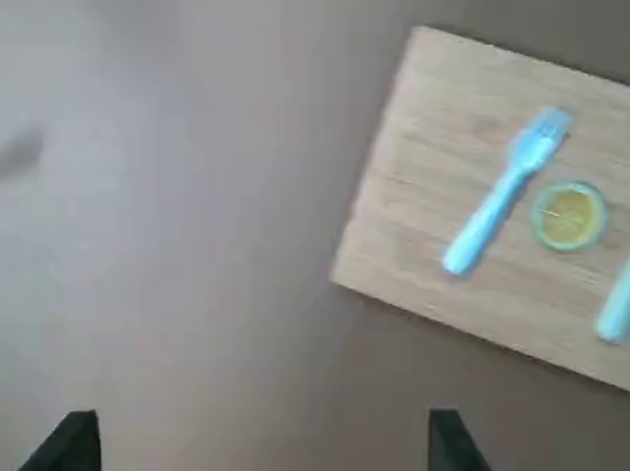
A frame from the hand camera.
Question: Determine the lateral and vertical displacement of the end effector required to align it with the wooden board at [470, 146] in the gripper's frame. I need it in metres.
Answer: 0.156 metres right; 0.080 metres up.

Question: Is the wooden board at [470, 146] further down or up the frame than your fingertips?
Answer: Up.

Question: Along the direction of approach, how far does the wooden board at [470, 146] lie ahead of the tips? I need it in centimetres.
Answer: About 33.8 centimetres.

